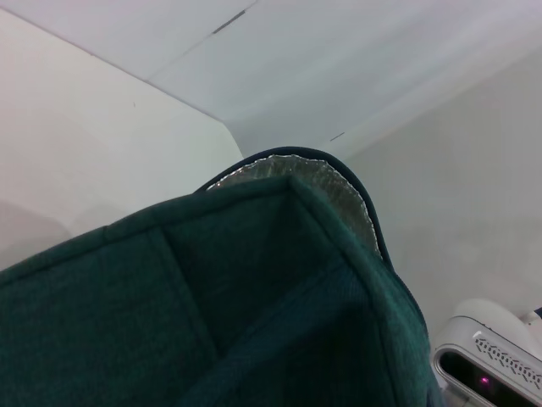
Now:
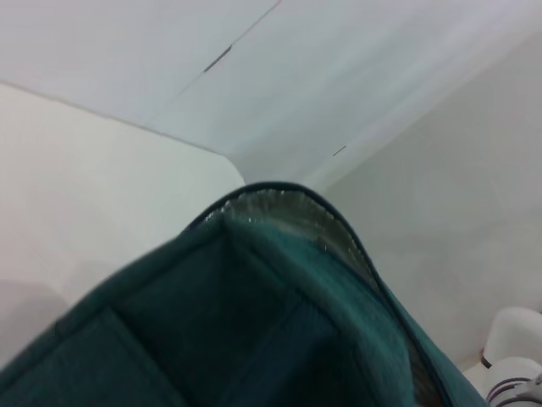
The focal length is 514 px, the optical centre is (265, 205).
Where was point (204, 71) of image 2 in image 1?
[213, 33]
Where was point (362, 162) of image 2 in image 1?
[357, 149]
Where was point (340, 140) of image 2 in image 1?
[340, 124]
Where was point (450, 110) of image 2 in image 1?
[451, 109]
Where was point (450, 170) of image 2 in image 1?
[443, 168]
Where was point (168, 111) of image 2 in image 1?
[171, 69]
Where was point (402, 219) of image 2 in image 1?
[389, 211]
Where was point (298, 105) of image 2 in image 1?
[302, 82]
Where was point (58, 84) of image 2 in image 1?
[62, 24]
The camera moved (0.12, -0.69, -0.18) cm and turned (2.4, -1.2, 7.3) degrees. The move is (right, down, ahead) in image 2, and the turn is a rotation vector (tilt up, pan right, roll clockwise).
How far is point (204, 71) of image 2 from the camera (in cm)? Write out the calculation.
Same point in image 1: (213, 33)
Lens distortion: small
With the camera's turn undone = (213, 33) rotated by (-2.4, 1.2, -7.3) degrees = (205, 64)
Shift in y = 64 - 71 = -7 px, too small to triangulate
Depth ≈ 60.5 cm
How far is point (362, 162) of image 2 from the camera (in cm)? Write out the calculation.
Same point in image 1: (357, 149)
Lens distortion: small
With the camera's turn undone = (357, 149) rotated by (-2.4, 1.2, -7.3) degrees = (361, 159)
Shift in y = 159 - 162 = -3 px, too small to triangulate
Depth ≈ 152.9 cm
